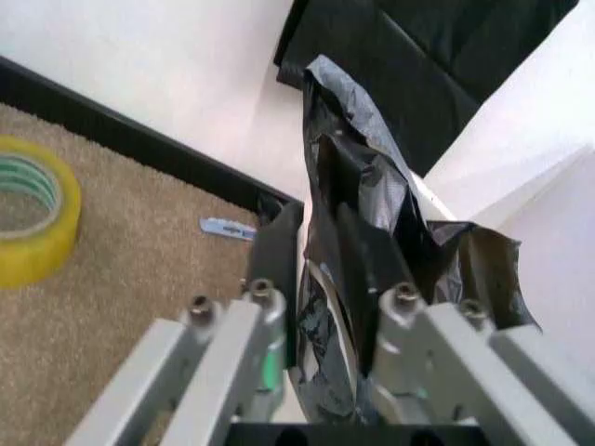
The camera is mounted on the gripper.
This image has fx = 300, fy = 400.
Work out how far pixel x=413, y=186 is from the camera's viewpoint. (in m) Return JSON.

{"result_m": 0.259}

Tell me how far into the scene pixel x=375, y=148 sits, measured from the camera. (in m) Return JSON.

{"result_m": 0.239}

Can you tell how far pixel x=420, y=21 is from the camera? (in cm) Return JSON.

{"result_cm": 38.5}

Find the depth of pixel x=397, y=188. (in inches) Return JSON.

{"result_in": 9.3}

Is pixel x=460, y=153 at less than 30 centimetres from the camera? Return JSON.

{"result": false}

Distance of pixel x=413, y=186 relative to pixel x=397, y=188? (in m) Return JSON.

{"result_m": 0.033}

